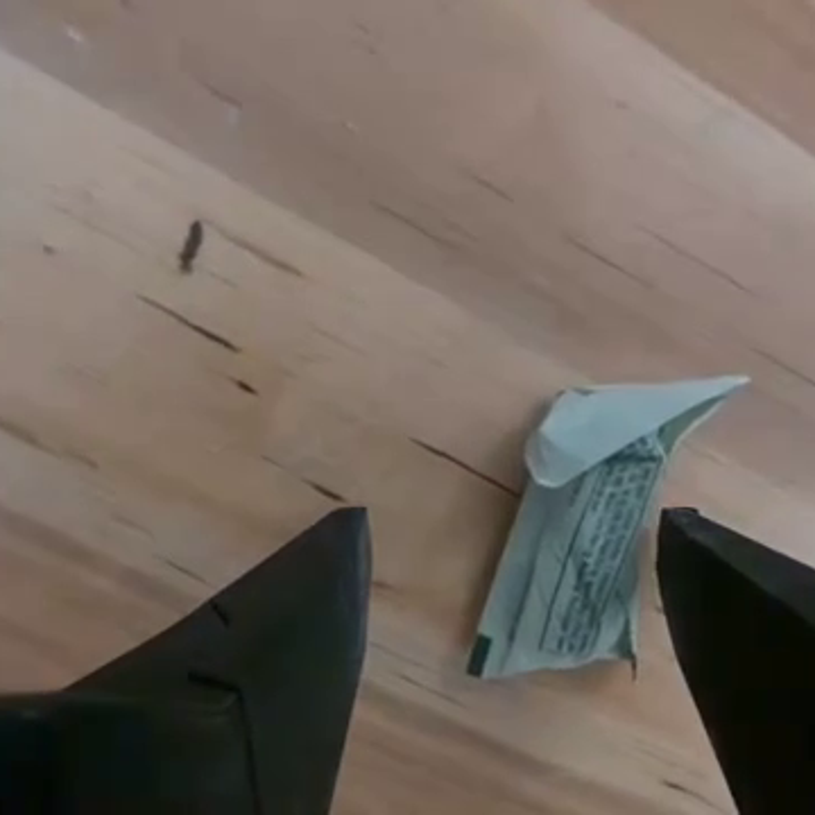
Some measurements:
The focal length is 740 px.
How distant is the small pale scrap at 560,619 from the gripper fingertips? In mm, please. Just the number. 13
